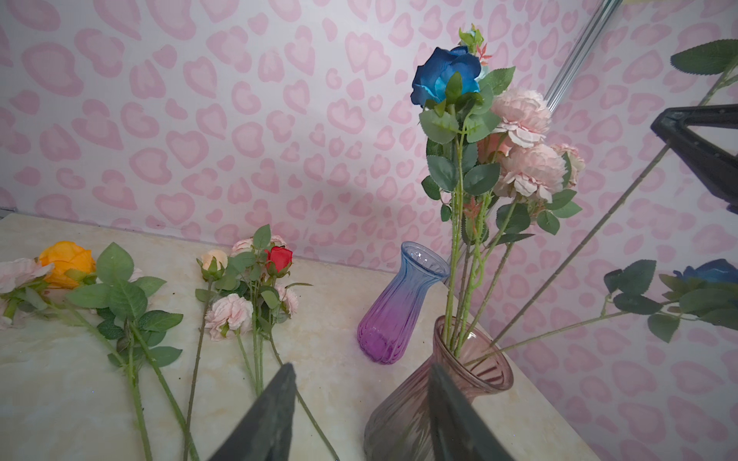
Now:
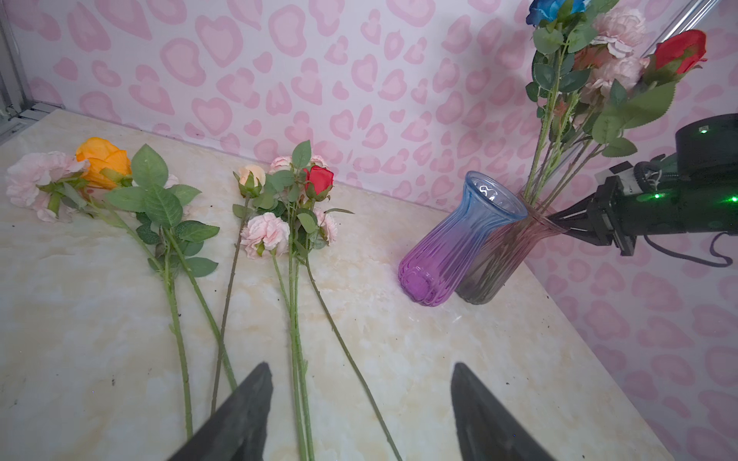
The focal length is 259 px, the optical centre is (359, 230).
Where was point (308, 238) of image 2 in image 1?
[270, 314]
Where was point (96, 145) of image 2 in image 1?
[62, 248]
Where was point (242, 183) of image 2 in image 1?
[205, 268]
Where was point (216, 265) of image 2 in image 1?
[180, 352]
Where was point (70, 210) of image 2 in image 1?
[24, 315]
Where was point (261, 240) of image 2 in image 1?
[225, 321]
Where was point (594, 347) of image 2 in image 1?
[537, 382]
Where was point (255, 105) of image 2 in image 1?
[218, 197]
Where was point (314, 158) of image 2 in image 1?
[273, 238]
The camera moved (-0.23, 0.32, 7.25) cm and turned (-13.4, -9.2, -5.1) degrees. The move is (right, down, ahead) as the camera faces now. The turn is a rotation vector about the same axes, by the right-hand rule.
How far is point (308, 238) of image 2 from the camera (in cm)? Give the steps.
Match in image 1: (270, 314)
Lens distortion: small
Corrected for the turn = (270, 314) rotated by (13.4, 9.2, 5.1) degrees = (313, 243)
Shift in x = 313 - 308 = 5 px, too small to triangulate
Estimated depth ≈ 43.5 cm
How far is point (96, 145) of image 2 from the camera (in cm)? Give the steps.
Match in image 1: (62, 248)
Lens distortion: small
Corrected for the turn = (62, 248) rotated by (13.4, 9.2, 5.1) degrees = (141, 167)
Shift in x = 141 - 96 = 45 px
Pixels from centre = 141 - 359 = -218 px
Depth = (focal length · move right - pixels from centre · move ahead) / shift = (259 · (-0.23) - (-218) · 7.25) / 45 = (-59.57 - (-1580.5)) / 45 = 1520.93 / 45 = 33.8 cm
